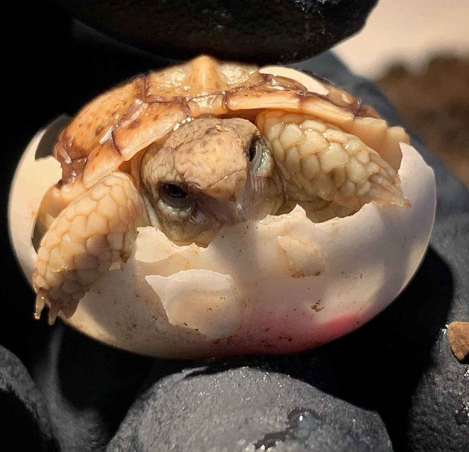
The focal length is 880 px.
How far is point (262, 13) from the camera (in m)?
0.106
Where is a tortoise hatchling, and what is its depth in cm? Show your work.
Location: (204, 165)
Edge pixels: (41, 210), (401, 129)
Size in pixels = √((401 − 41)² + (210 − 129)²) = 369 px
Actual size ≈ 3.9 cm
Distance from the camera = focal length × actual size / size in pixels = 880 × 3.9 / 369 = 9.3 cm
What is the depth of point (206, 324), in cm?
9.0
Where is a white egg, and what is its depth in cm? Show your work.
Location: (245, 274)
Edge pixels: (28, 278), (418, 261)
Size in pixels = √((418 − 28)² + (278 − 261)²) = 390 px
Actual size ≈ 4.0 cm
Distance from the camera = focal length × actual size / size in pixels = 880 × 4.0 / 390 = 9.0 cm
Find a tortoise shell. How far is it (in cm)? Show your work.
Location: (203, 97)
Edge pixels: (62, 131), (400, 128)
Size in pixels = √((400 − 62)² + (131 − 128)²) = 338 px
Actual size ≈ 3.7 cm
Distance from the camera = focal length × actual size / size in pixels = 880 × 3.7 / 338 = 9.6 cm
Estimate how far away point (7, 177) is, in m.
0.125
